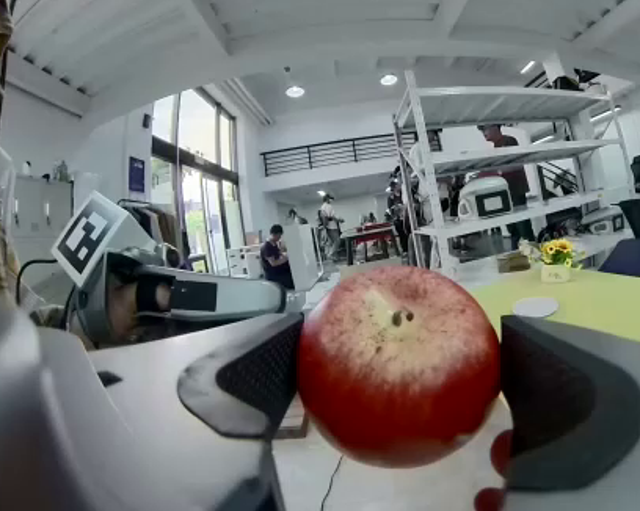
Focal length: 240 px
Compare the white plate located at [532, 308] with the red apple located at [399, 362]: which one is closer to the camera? The red apple.
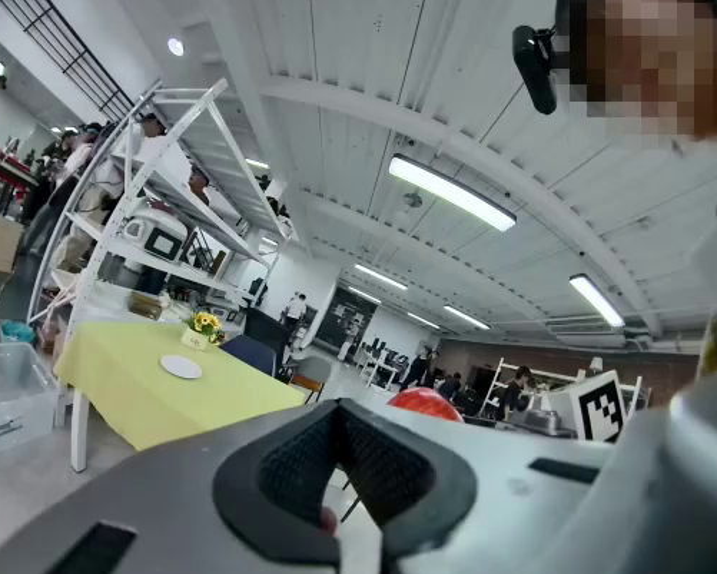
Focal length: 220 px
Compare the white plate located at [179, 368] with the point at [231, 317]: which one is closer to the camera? The white plate located at [179, 368].
